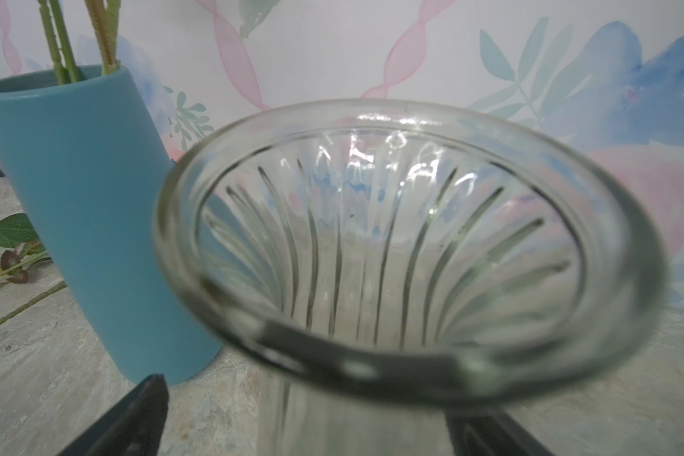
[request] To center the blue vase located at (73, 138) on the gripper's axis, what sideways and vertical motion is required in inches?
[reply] left by 4.3 / up by 2.3
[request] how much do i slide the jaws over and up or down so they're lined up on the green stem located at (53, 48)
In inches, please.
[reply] left by 5.6 / up by 3.8
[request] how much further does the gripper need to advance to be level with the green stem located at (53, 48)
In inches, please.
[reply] 5.2
